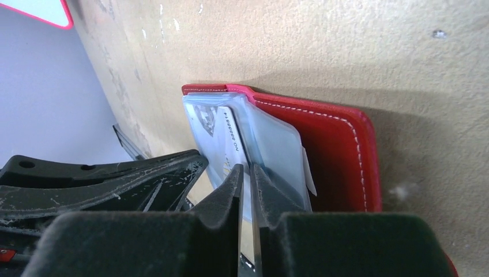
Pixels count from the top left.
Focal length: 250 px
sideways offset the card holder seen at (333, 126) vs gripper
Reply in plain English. About 33 millimetres right.
